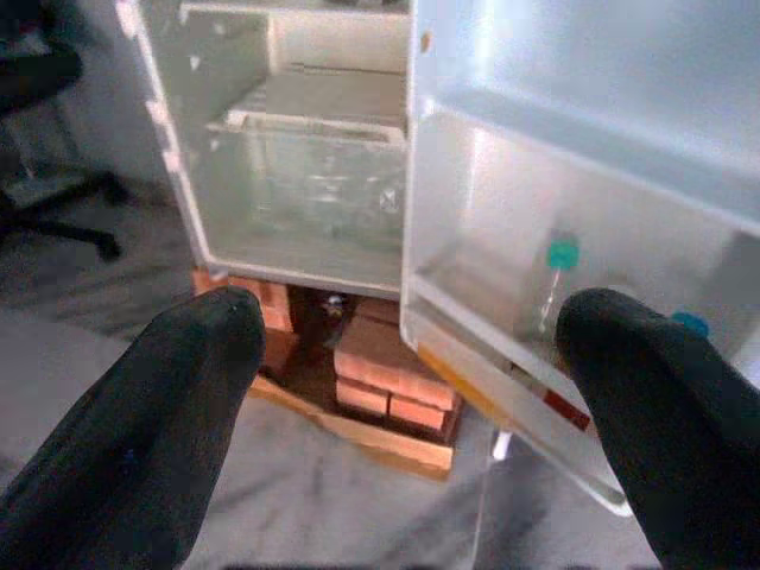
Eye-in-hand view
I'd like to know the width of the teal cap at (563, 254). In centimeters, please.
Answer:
2.8 centimeters
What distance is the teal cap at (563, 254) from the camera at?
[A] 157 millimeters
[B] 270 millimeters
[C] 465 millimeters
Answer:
[C]
